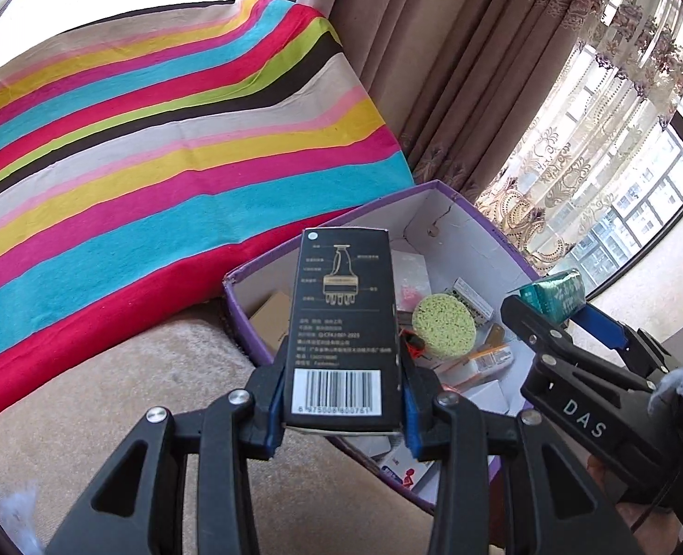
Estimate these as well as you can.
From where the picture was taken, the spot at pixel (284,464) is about 102 millimetres away.
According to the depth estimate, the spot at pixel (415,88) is 736 millimetres from the camera.
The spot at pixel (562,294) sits 130 millimetres from the camera.
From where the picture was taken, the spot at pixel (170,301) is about 170 millimetres away.
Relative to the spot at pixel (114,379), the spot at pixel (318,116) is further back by 253 millimetres.
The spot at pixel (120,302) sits 152 millimetres from the camera.
